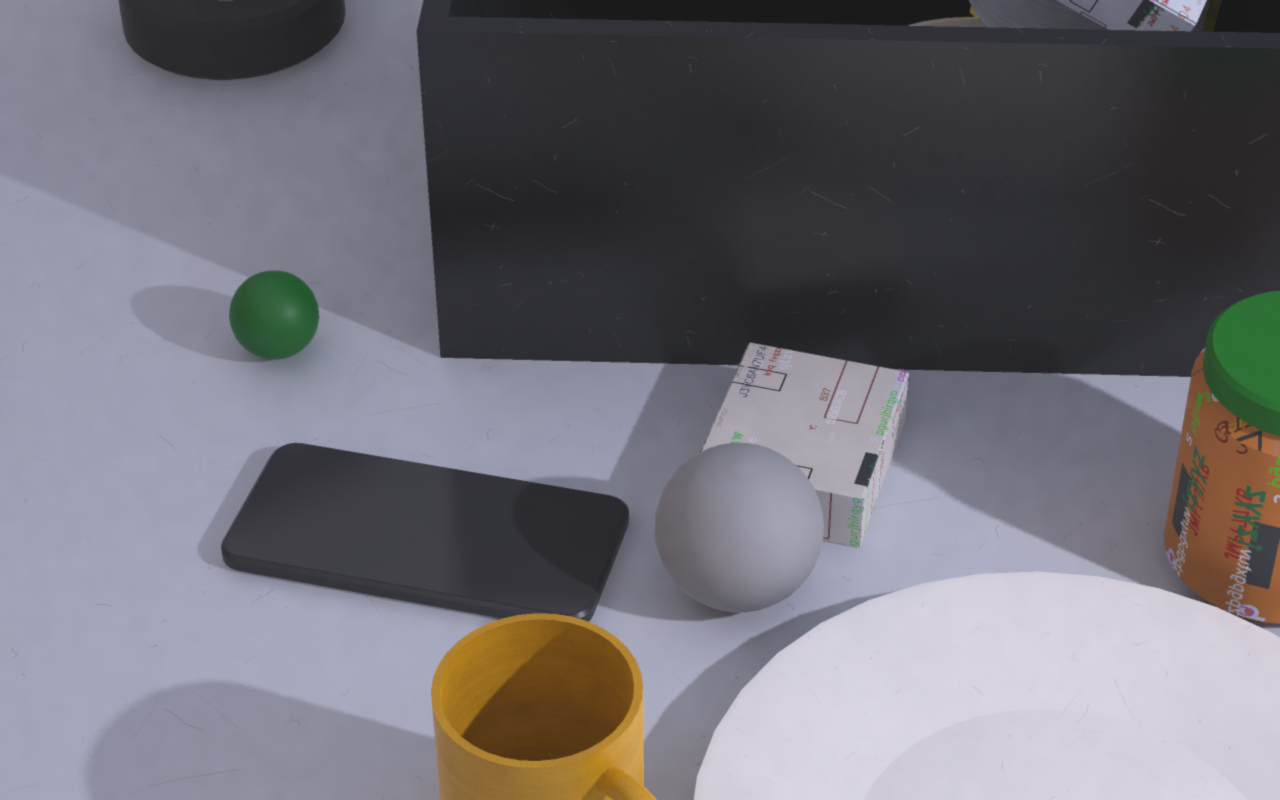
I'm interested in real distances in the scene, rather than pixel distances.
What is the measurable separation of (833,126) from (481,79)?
0.146 m

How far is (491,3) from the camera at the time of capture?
1194 mm

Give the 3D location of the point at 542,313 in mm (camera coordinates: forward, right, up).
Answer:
(1108, -43, 38)

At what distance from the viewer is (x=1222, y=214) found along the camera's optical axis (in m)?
1.056

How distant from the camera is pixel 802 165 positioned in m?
1.051

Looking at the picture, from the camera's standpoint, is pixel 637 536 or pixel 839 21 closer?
pixel 637 536

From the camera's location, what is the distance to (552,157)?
1.054m

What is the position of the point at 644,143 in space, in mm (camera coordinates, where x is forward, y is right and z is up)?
(1048, 2, 107)

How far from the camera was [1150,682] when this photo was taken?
957 mm

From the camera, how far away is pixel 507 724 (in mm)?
910

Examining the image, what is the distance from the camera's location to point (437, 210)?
42.32 inches

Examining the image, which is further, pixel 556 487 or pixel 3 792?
pixel 556 487

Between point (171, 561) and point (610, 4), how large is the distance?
0.453m

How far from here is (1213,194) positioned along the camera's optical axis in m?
1.050

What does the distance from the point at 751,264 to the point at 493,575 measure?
0.607 feet

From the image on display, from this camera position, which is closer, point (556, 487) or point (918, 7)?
point (556, 487)

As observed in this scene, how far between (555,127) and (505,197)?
4.2 cm
